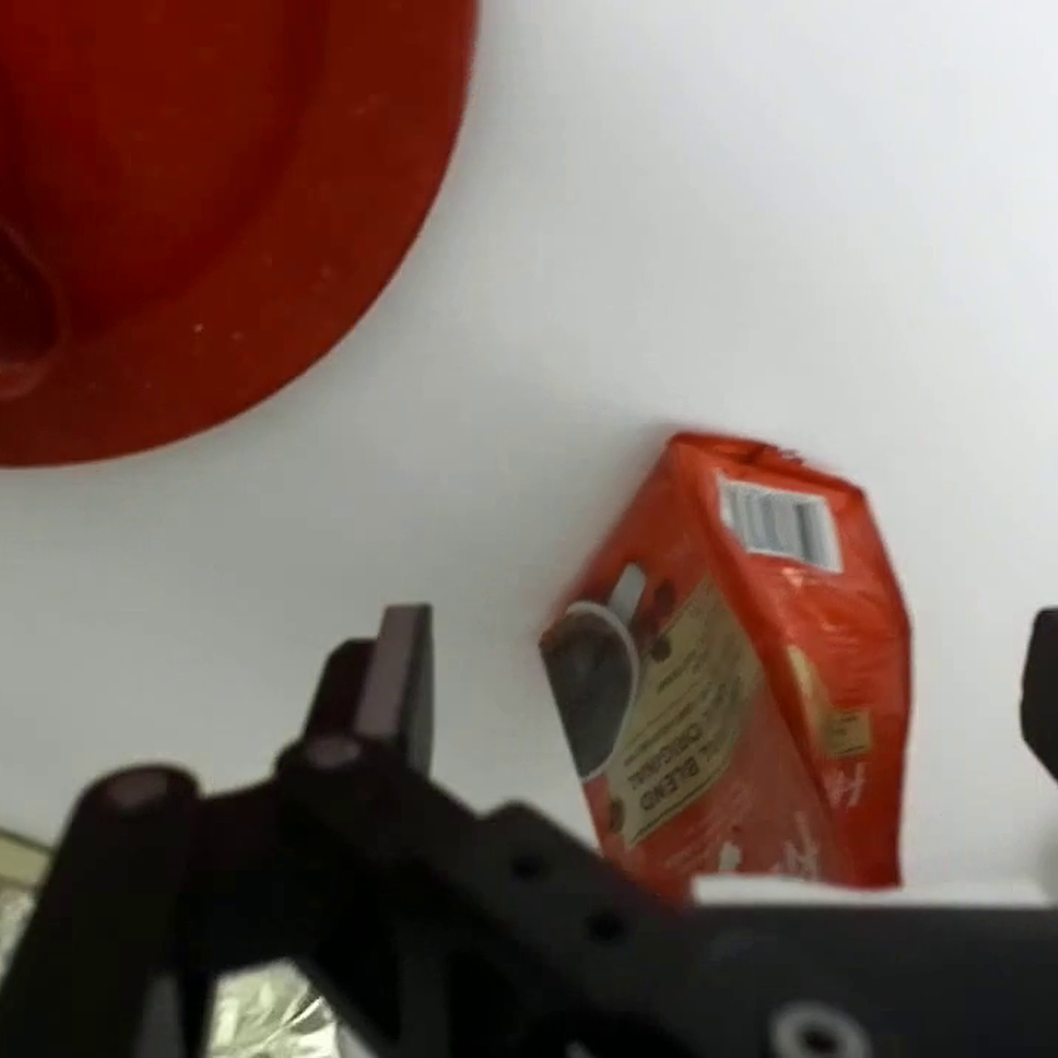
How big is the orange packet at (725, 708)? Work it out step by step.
Actual size ≈ 12.4 cm
Opposite edges: (725, 438), (725, 872)
Size in pixels = 872 - 438 = 434 px
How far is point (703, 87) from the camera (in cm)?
26.0
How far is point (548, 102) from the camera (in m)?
0.262
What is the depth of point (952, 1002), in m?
0.086
